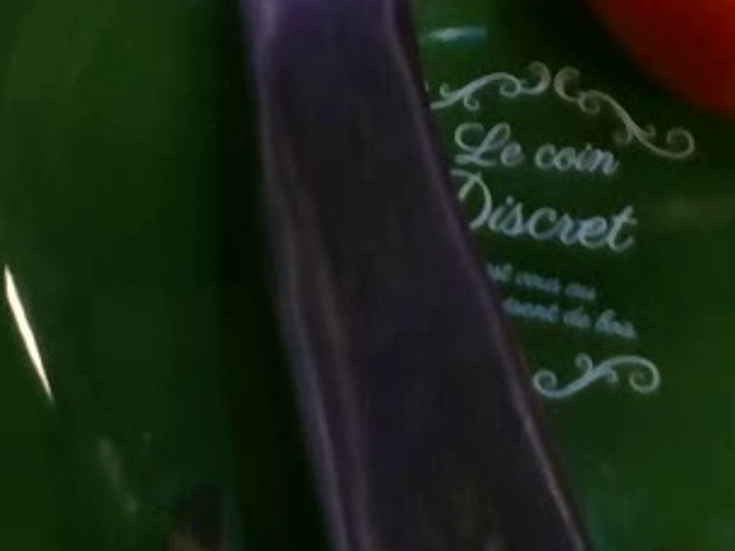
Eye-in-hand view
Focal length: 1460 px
Of the two, the spot at pixel (119, 68) and the spot at pixel (533, 540), the one nearest the camera is the spot at pixel (533, 540).
In camera coordinates, the spot at pixel (44, 30) has a depth of 257 millimetres.
The camera is separated from the spot at pixel (622, 293) by 264 millimetres.
The spot at pixel (189, 262) has a depth from the camera of 255 millimetres.
The spot at pixel (610, 443) has a depth from the camera of 256 millimetres.
Judging by eye, the spot at pixel (661, 264) is 266 millimetres from the camera.
